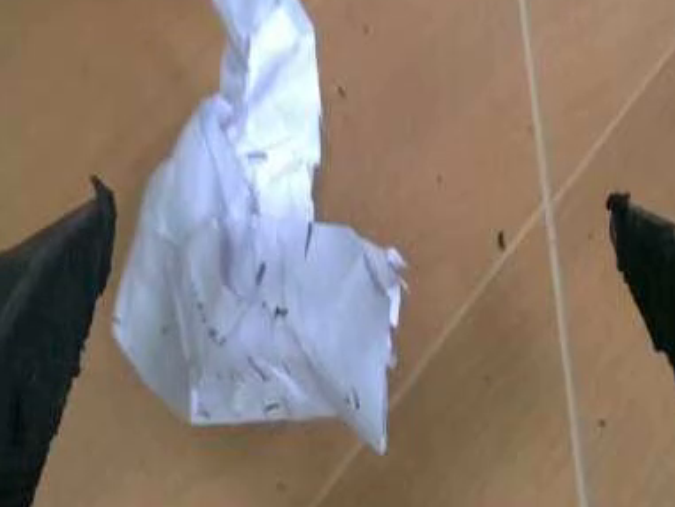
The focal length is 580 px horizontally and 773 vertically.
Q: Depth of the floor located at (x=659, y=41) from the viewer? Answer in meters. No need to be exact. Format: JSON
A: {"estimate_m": 0.32}
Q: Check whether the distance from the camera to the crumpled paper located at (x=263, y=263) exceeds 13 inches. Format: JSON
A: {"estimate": false}
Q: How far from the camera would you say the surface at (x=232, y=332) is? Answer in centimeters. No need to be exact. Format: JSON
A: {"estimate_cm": 19}
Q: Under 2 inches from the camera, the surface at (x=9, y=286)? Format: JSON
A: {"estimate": false}
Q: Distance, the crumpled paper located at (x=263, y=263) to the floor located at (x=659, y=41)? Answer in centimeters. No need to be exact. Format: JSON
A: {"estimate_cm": 26}
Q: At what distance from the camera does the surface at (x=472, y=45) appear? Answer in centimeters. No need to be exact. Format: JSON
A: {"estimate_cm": 32}
